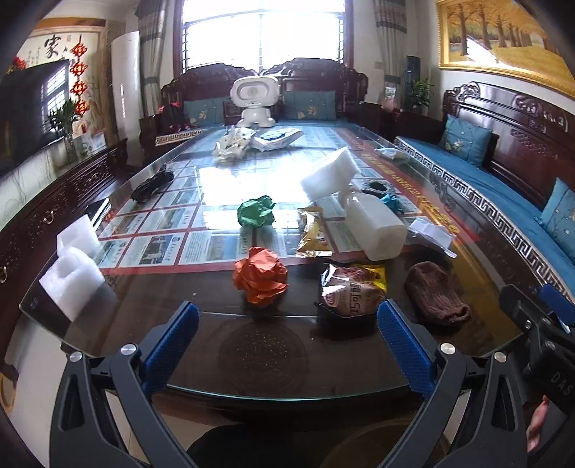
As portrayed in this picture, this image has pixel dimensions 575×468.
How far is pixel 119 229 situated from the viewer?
324 mm

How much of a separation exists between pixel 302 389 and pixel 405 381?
0.091m

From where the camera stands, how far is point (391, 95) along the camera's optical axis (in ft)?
5.252

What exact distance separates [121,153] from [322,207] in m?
1.996

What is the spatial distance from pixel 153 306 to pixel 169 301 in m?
0.020

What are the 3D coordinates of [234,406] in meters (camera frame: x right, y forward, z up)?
(-0.043, 0.135, -0.132)

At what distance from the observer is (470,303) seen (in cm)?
20.0

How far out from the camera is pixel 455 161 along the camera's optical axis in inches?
42.31

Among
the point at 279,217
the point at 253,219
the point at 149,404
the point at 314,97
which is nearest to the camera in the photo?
the point at 149,404

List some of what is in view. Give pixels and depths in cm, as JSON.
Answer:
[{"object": "green paper ball", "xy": [256, 211], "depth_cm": 30.8}, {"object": "white plastic jug", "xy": [376, 227], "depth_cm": 23.8}, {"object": "brown knit cap", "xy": [435, 293], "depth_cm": 20.3}, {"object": "snack bag", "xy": [350, 290], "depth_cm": 19.1}, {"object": "white robot toy", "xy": [254, 101], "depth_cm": 99.0}, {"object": "yellow wrapper", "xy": [313, 236], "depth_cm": 26.2}]

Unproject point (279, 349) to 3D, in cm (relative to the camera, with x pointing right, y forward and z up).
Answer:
(-0.8, 17.9, -9.6)

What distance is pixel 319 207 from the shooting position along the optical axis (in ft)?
1.131

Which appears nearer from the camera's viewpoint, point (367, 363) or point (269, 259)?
point (367, 363)

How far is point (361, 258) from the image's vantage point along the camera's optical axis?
0.896 feet

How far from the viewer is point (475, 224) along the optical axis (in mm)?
344

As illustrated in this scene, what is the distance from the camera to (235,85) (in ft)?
3.077

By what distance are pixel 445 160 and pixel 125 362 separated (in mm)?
1548

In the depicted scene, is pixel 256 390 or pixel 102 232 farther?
pixel 102 232
